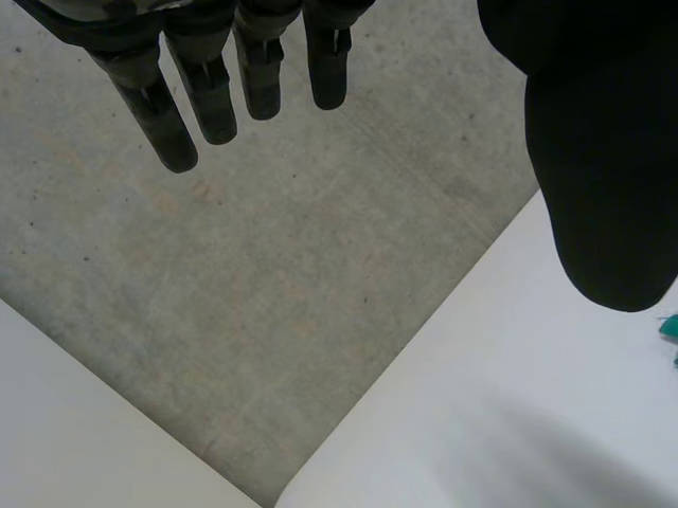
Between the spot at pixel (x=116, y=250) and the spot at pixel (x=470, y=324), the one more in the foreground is the spot at pixel (x=470, y=324).
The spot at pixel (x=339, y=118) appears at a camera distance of 66cm.
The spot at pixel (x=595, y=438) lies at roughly 28cm from the camera.
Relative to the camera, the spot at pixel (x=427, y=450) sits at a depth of 42cm.
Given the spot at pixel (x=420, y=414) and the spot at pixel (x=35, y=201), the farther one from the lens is the spot at pixel (x=35, y=201).
